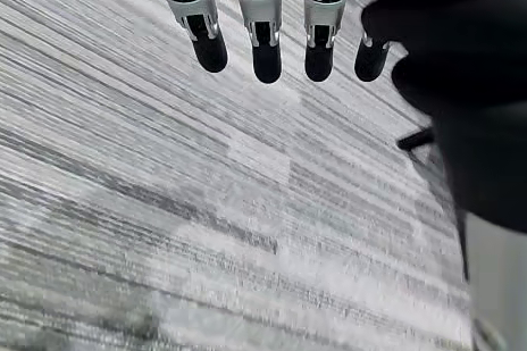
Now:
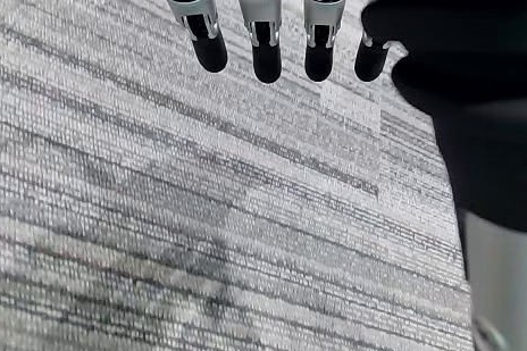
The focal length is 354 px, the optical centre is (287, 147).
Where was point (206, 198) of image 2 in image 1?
[74, 266]
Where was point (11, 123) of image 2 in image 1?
out of view
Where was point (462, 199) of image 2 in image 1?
on the gripper
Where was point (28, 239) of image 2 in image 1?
out of view
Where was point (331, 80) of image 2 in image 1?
[241, 129]
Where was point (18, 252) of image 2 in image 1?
out of view
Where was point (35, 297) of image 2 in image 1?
out of view
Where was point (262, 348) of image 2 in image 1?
out of view
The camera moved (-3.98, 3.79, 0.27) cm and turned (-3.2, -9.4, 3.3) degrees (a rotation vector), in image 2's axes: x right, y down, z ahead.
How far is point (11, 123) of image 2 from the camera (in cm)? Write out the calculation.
Match in image 1: out of view, so can't triangulate
Estimated depth ≈ 24.2 cm
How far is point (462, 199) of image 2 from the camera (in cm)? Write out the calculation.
Match in image 1: it moves with the camera, so can't triangulate
Estimated depth ≈ 6.9 cm
